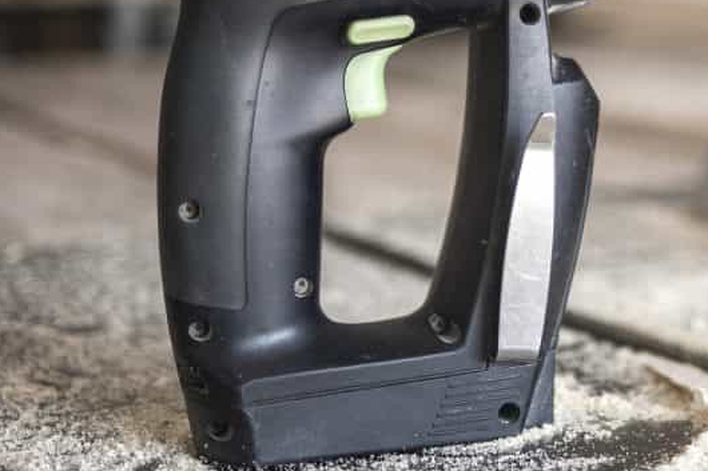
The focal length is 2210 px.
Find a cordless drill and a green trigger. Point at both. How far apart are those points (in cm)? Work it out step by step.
Cordless drill: pixel (321, 75), depth ≈ 54.5 cm
Green trigger: pixel (372, 64), depth ≈ 55.1 cm
Offset across the image ≈ 1.2 cm
Depth offset = 55.1 - 54.5 = 0.6 cm
Distance = sqrt(offset across the image^2 + depth offset^2) = sqrt(1.2^2 + 0.6^2) = 1.3 cm
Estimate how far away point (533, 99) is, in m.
0.55
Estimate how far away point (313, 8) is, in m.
0.53
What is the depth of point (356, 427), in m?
0.55
